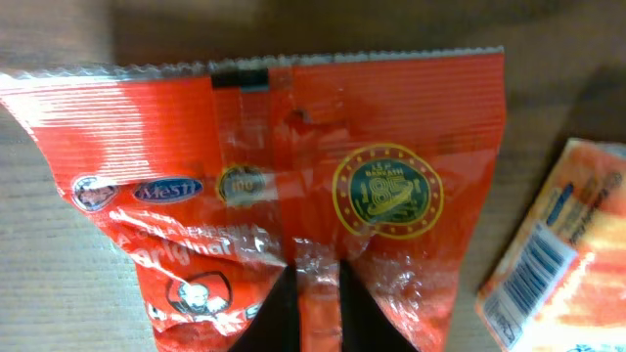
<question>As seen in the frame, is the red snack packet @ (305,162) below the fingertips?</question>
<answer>no</answer>
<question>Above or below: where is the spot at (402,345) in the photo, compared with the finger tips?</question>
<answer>below</answer>
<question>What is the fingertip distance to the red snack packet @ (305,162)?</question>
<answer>40 mm</answer>
